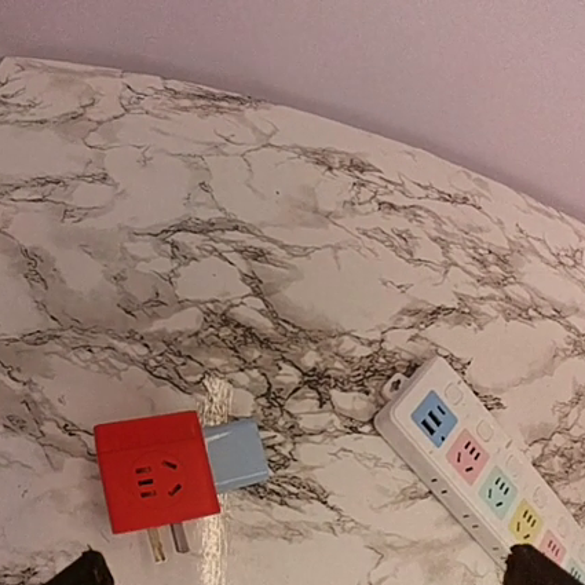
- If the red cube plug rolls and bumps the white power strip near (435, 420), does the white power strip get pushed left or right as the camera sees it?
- right
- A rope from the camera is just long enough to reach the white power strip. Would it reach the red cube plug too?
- yes
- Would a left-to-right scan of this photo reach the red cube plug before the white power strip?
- yes
